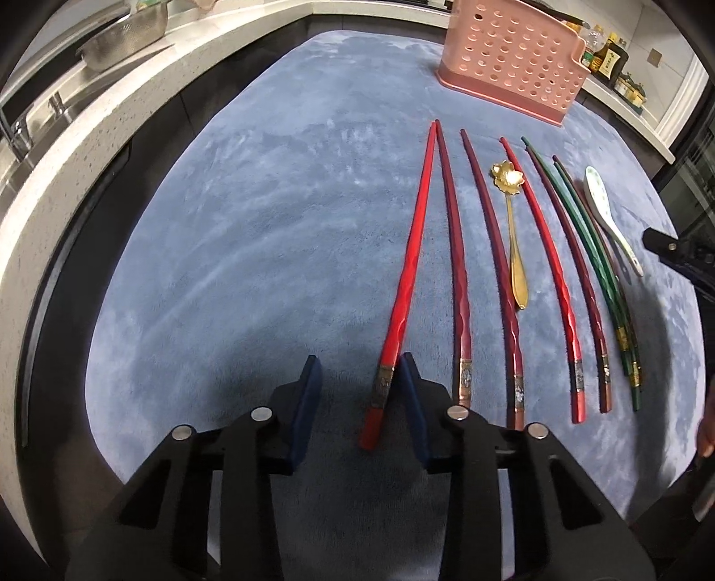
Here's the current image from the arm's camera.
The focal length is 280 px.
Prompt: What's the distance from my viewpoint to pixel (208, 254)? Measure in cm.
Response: 14.4

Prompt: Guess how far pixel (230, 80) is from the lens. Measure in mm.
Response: 291

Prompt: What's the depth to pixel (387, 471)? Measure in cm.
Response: 10.6

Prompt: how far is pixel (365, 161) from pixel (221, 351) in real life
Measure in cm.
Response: 15.2

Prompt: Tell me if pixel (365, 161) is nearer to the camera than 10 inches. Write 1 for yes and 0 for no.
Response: 1

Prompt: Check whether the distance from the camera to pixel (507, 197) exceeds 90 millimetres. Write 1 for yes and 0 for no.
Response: 1

